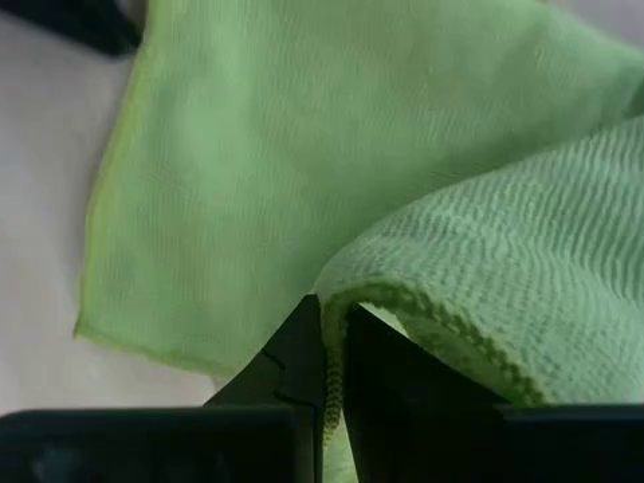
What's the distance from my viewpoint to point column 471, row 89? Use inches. Looks like 5.6 inches.
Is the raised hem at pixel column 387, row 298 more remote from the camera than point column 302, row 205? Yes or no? no
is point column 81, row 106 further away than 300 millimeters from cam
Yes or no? no
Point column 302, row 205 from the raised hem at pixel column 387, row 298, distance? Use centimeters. Approximately 7.1 centimeters.
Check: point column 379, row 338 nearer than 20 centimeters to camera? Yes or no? yes
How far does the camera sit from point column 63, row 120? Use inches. Looks like 5.1 inches.
